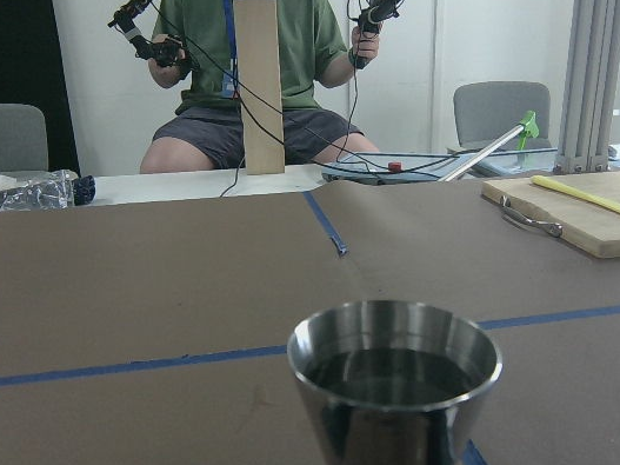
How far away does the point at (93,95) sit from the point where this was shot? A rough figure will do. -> Maybe 2423 millimeters.
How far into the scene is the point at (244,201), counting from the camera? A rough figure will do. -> Maybe 695 millimeters.
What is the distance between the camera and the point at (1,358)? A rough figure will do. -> About 355 millimeters from the camera.
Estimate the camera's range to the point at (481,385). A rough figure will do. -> It's about 119 millimeters away.
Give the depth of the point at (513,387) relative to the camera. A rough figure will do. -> Estimated at 300 millimeters.
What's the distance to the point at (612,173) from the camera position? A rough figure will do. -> Looks like 688 millimeters.
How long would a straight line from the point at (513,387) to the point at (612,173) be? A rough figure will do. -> 501 millimeters or so.
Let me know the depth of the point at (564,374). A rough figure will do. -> It's about 310 millimeters away.
